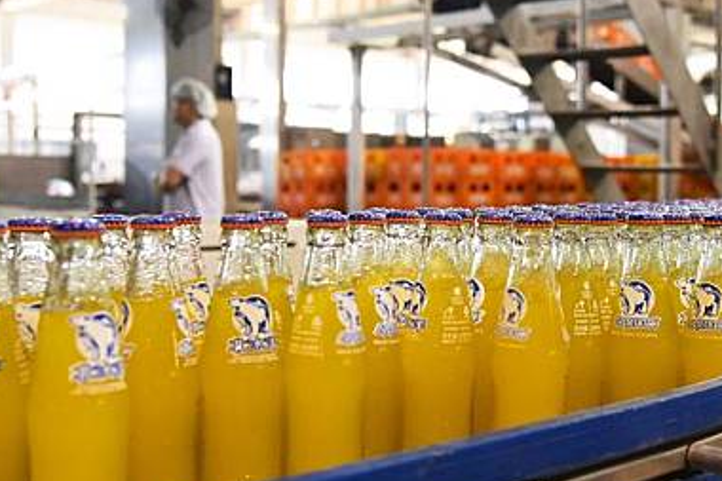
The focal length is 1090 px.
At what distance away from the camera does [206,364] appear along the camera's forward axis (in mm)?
1061

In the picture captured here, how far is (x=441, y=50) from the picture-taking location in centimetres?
693

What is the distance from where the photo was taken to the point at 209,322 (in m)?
1.07

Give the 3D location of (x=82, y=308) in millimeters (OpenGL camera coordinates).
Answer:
(-225, -56, -903)

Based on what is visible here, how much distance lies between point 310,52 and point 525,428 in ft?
67.1

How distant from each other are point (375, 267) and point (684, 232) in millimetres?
441

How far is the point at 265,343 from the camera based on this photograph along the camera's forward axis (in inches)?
41.6

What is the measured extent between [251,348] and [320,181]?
5899 mm

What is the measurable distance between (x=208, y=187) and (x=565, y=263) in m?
3.92

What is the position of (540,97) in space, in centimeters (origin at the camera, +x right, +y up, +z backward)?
(83, 66, -500)

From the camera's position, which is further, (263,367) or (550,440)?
(263,367)

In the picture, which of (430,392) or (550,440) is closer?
(550,440)

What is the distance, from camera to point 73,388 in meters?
0.89

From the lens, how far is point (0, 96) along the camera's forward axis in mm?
16783

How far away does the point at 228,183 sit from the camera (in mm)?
6066

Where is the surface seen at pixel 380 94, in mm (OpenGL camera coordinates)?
(390, 2827, -21128)

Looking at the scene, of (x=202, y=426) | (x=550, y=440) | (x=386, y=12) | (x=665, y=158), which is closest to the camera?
(x=550, y=440)

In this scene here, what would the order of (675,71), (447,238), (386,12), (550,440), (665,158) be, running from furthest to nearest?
(386,12) → (665,158) → (675,71) → (447,238) → (550,440)

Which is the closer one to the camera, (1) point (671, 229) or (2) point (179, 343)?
(2) point (179, 343)

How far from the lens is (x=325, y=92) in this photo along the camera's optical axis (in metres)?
20.9

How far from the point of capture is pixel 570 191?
673 cm

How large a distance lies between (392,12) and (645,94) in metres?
3.83

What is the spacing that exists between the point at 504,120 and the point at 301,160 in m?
5.85
